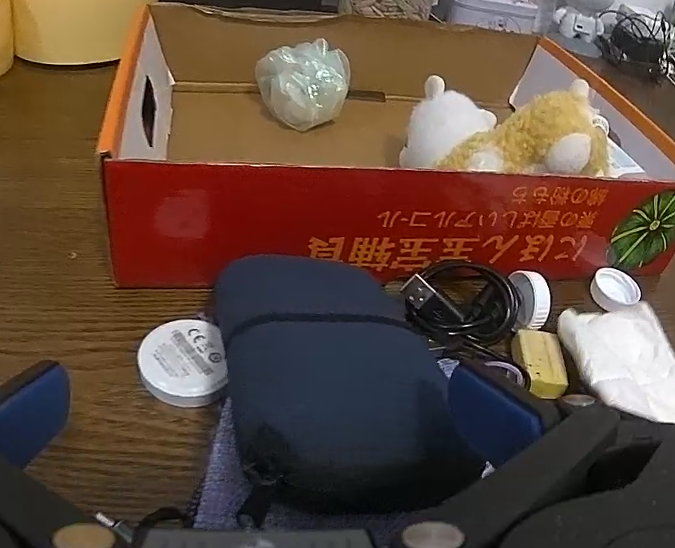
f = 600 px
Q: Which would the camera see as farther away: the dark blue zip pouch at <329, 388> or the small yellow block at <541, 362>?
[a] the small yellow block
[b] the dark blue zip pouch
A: a
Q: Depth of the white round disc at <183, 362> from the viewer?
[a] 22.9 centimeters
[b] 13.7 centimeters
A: a
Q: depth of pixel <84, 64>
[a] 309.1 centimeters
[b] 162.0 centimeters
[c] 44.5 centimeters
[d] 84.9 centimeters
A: c
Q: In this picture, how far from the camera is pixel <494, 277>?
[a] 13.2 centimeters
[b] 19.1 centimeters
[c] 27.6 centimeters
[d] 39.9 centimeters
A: c
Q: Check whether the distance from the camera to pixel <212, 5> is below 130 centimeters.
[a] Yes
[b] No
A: a
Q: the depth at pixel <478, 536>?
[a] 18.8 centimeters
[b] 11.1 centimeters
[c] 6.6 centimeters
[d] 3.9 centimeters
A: c
